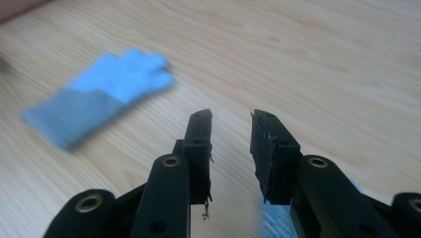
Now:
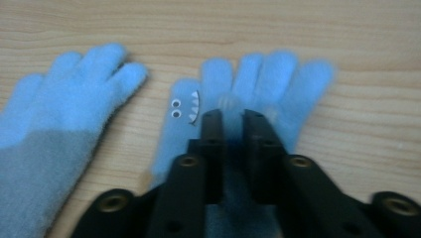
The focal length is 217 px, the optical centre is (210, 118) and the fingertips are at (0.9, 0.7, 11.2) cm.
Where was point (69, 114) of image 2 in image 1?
[118, 87]
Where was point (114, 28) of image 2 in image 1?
[170, 44]
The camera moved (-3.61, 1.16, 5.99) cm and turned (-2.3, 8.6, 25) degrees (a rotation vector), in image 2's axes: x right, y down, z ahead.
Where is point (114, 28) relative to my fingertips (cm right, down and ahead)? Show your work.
Match in image 1: (170, 44)
Lens distortion: small
Corrected for the turn = (170, 44) rotated by (2.3, -8.6, -25) degrees = (103, 63)
Disparity in y = 63 − 28 = 35 px
Pixels from centre = 63 − 118 = -55 px
Depth = (focal length × move down − pixels from centre × move ahead) ÷ disparity = (217 × 1.16 − (-55) × 5.99) ÷ 35 = (251.72 − (-329.45)) ÷ 35 = 581.17 ÷ 35 = 16.6 cm
Right of the camera = (x − centre x) × depth ÷ focal length = (114 − 210) × 16.6 ÷ 217 = -7.3 cm
Down from the camera = (y − centre y) × depth ÷ focal length = (28 − 118) × 16.6 ÷ 217 = -6.9 cm
Offset = (right, down, depth) − fingertips = (-7.3, -6.9, 16.6) − (0.9, 0.7, 11.2) = (-8.2, -7.6, 5.4) cm
Would the fingertips close on that exact spot? no
